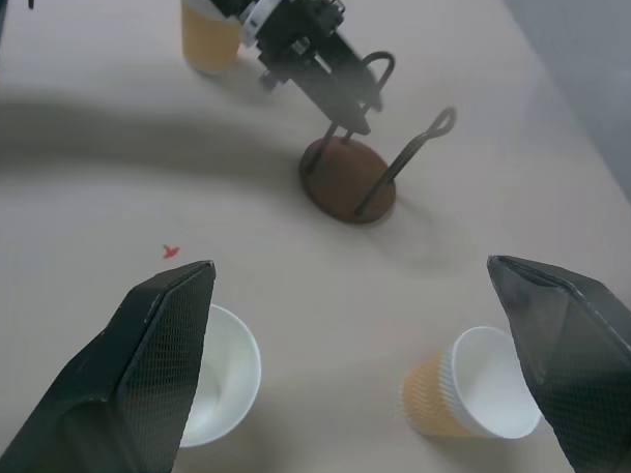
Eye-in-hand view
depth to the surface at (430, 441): 0.340 meters
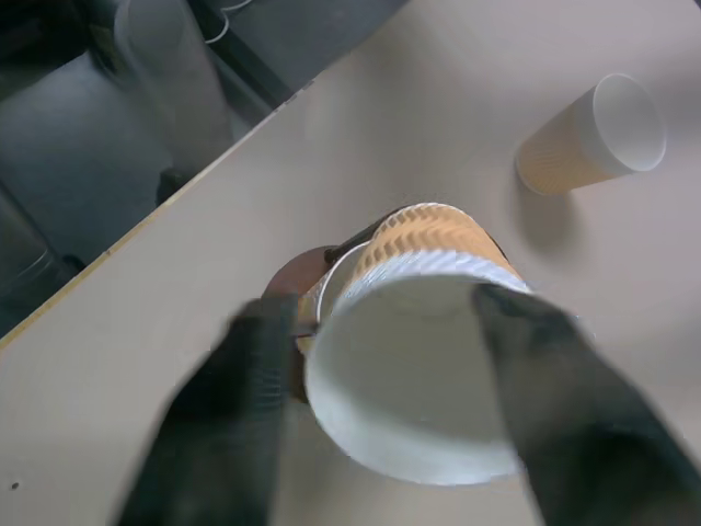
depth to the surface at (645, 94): 0.297 meters
